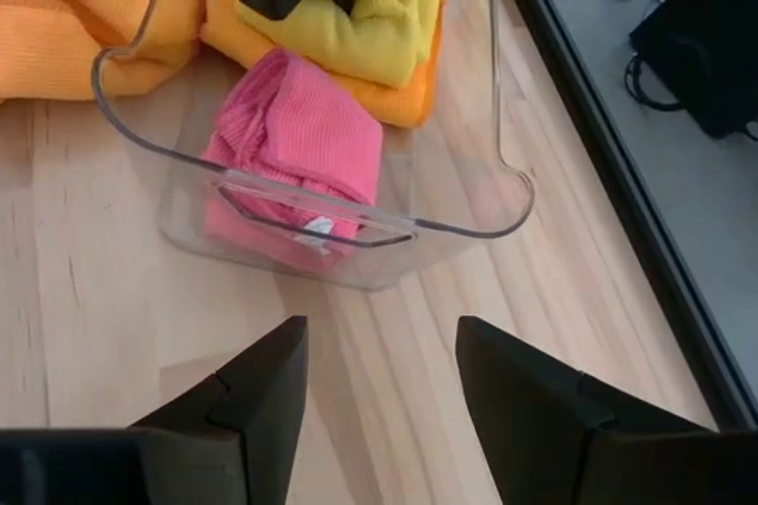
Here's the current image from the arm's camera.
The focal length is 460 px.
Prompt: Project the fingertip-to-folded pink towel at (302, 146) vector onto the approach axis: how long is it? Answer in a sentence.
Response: The forward distance from the fingertips along the gripper's axis to the folded pink towel at (302, 146) is 13.4 centimeters.

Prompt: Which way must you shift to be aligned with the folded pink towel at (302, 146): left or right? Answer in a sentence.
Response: Horizontally, the folded pink towel at (302, 146) is offset from the gripper to the left.

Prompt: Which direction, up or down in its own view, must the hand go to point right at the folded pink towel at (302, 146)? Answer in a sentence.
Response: To face the folded pink towel at (302, 146) head-on, the arm should shift in its camera frame up.

